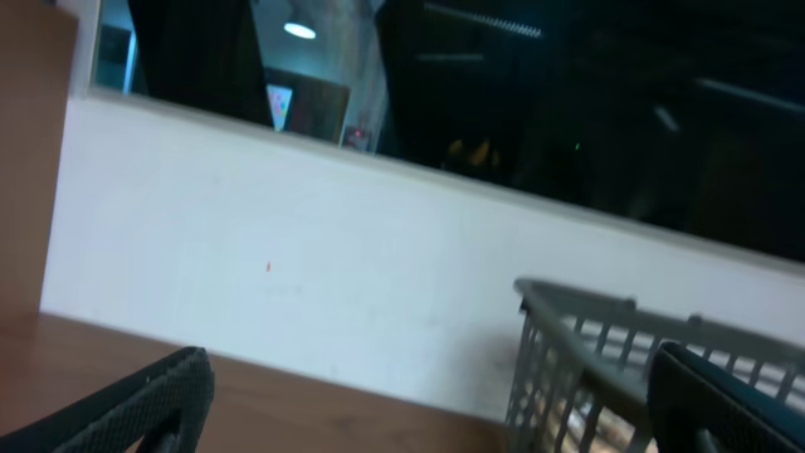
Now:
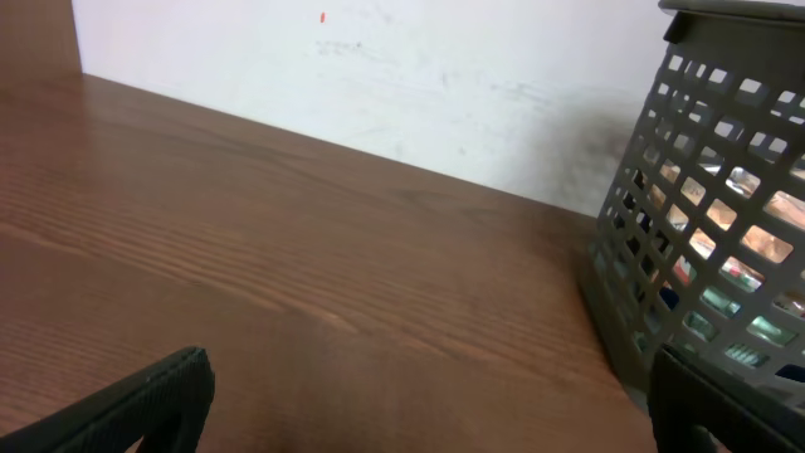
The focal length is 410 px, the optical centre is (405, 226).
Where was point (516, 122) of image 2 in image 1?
[434, 346]
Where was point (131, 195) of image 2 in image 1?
out of view
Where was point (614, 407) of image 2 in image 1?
out of view
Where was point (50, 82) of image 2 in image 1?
[6, 327]
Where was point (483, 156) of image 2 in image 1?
[409, 375]
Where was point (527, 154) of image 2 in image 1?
[446, 371]
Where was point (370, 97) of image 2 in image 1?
[308, 328]
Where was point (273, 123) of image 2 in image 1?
[219, 351]
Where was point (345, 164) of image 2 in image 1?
[283, 392]
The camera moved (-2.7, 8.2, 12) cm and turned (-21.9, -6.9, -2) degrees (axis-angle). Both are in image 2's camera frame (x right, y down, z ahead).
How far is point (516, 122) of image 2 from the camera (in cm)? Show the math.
In image 1: (434, 346)
Lens distortion: small
Corrected for the turn = (434, 346) rotated by (21.9, 6.9, 2) degrees = (481, 188)
Disparity in y = 188 - 122 = 66 px
Pixels from centre = 188 - 226 = -38 px
Depth = (focal length * move down - pixels from centre * move ahead) / disparity = (410 * 8.2 - (-38) * 12) / 66 = (3362 - (-456)) / 66 = 3818 / 66 = 57.8 cm
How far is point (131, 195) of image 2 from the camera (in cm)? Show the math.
In image 1: out of view, so can't triangulate
Depth by eye ≈ 39.4 cm
